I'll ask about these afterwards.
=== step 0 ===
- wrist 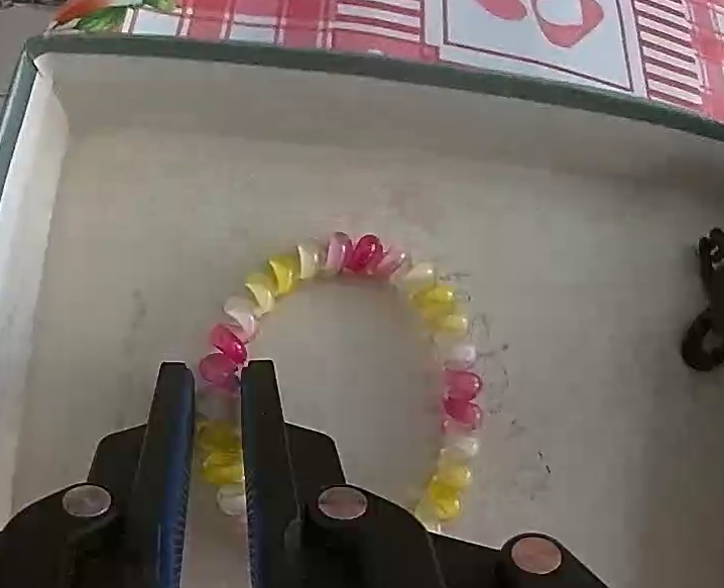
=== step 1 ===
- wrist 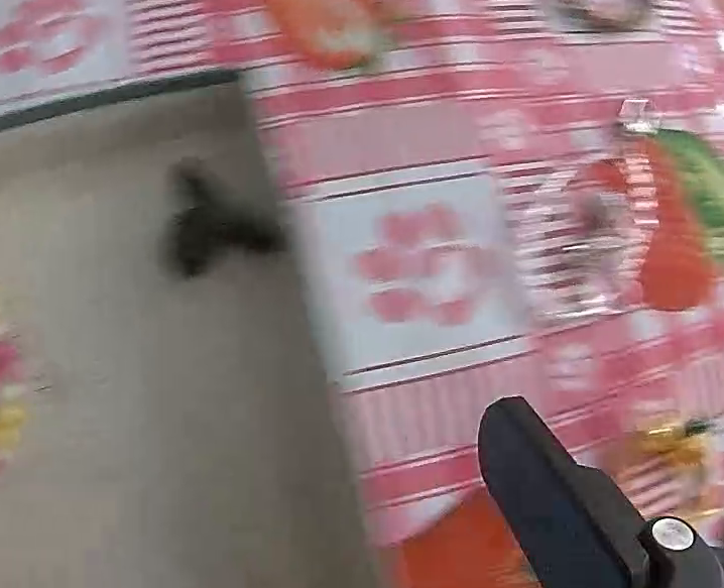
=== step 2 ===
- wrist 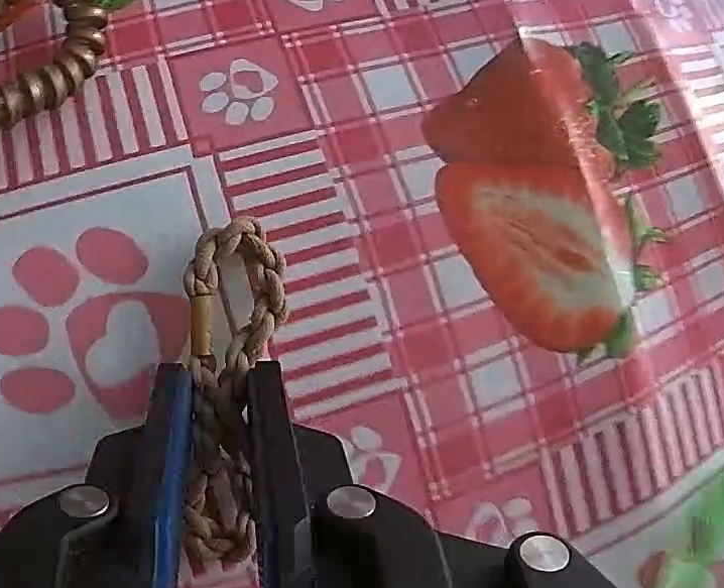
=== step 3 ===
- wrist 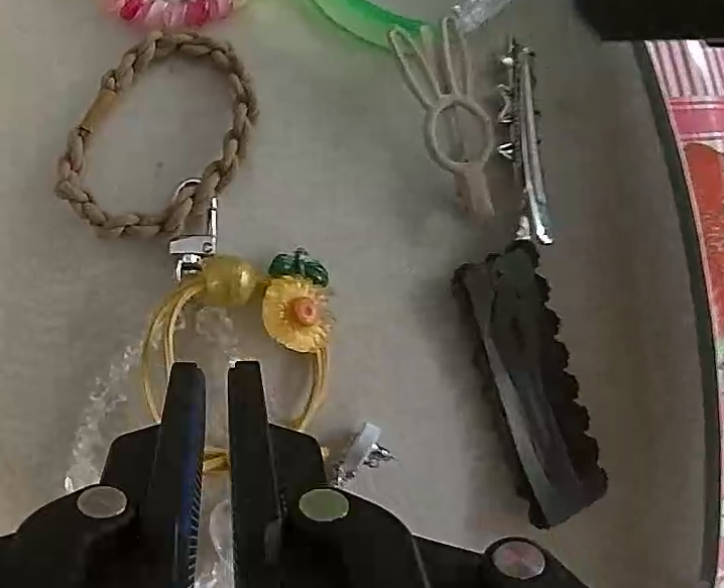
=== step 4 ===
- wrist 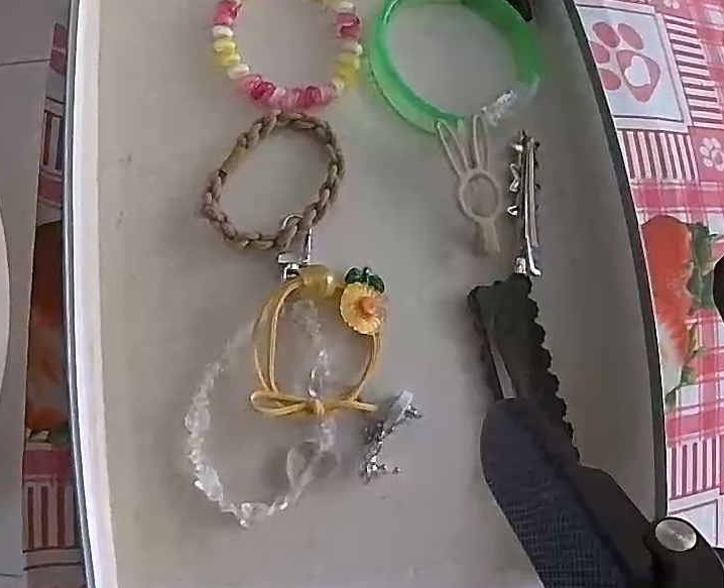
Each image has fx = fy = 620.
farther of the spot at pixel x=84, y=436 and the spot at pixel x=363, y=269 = spot at pixel x=363, y=269
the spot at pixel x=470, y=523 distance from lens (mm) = 228
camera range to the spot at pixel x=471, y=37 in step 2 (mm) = 161
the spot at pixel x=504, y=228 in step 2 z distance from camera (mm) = 153
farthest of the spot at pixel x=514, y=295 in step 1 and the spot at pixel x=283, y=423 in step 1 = spot at pixel x=514, y=295 in step 1
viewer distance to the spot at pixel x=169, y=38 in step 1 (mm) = 222
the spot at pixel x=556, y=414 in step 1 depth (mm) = 215
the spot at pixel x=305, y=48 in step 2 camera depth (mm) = 150
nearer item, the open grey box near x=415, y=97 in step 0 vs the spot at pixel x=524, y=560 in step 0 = spot at pixel x=524, y=560 in step 0
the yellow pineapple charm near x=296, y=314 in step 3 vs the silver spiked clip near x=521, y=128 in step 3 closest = yellow pineapple charm
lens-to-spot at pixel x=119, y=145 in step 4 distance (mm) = 227
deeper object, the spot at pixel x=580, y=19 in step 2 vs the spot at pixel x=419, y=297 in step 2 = spot at pixel x=580, y=19 in step 2
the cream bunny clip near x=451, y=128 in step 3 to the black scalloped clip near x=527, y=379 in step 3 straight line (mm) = 72
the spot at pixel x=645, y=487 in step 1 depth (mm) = 216
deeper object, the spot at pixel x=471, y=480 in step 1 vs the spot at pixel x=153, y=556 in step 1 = spot at pixel x=471, y=480 in step 1
